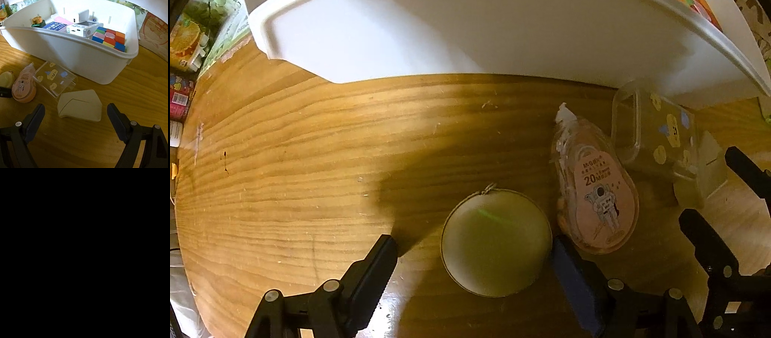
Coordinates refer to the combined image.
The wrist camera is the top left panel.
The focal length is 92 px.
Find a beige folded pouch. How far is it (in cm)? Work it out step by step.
Pixel: (80, 105)
Edges: (58, 101), (102, 106)
Size in the image = √((102 - 58)² + (106 - 101)²) = 44 px
Actual size ≈ 5.8 cm
Distance = focal length · actual size / size in the image = 92 · 5.8 / 44 = 12.1 cm
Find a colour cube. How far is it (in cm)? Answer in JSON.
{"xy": [109, 38], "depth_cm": 12.7}
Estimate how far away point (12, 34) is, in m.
0.140
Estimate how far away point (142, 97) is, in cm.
14.1
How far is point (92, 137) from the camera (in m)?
0.115
